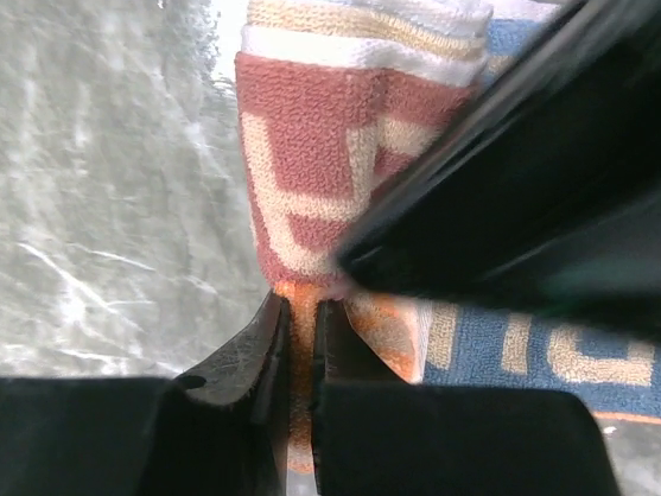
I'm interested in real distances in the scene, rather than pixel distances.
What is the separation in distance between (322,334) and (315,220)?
0.03 metres

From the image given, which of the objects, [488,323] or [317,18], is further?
[488,323]

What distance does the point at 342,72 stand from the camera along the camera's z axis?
0.11 metres

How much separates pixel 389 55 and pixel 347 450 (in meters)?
0.10

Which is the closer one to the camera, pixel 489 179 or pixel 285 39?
pixel 489 179

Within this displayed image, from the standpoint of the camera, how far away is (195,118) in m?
0.15

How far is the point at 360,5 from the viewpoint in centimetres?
10.4

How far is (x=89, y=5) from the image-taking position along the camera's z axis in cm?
14.3

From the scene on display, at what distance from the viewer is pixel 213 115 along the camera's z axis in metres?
0.15

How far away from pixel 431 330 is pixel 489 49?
0.09 metres

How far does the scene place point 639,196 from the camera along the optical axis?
0.08 m

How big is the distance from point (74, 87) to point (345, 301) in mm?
113

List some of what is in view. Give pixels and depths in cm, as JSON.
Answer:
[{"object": "patterned towel", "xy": [313, 170], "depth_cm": 11.5}]

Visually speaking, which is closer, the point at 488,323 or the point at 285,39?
the point at 285,39

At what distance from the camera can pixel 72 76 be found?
149 millimetres

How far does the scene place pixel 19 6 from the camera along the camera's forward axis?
5.65 inches

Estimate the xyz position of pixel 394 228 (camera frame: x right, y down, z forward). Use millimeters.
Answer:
(13, -4, 98)

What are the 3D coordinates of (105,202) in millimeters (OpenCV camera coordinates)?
(-78, -16, 160)
